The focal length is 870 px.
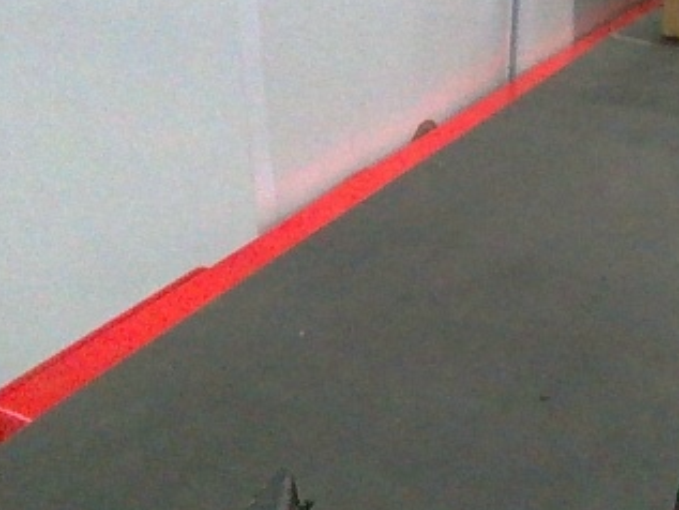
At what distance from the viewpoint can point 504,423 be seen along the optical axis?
50.5 centimetres

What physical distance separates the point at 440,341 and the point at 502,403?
0.085 meters

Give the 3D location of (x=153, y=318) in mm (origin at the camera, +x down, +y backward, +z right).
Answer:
(48, -655, -138)

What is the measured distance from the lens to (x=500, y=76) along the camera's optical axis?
1.189m

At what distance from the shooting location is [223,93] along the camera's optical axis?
0.780 metres

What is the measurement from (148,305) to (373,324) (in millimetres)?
176

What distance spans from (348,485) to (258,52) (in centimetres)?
42.6

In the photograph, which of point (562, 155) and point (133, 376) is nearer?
point (133, 376)

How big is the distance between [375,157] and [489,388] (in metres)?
0.461

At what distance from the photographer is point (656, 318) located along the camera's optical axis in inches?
23.91

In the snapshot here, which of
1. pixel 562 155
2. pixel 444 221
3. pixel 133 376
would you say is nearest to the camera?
pixel 133 376

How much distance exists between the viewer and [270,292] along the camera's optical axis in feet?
2.209

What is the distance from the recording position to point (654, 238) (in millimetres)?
730

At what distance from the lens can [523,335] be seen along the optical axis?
596 mm

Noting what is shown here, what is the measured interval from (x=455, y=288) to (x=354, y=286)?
0.258 feet

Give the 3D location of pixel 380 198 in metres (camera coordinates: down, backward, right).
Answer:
(-0.055, -0.839, 0.040)

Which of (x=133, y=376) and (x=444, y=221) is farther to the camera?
(x=444, y=221)

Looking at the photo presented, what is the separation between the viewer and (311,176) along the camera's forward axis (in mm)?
858

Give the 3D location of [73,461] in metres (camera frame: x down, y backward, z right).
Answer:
(0.119, -0.501, -0.151)

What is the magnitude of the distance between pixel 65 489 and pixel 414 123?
64.7cm

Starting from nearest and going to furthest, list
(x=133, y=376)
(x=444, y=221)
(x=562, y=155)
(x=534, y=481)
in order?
(x=534, y=481) < (x=133, y=376) < (x=444, y=221) < (x=562, y=155)

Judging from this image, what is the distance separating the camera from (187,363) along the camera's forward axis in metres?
0.587
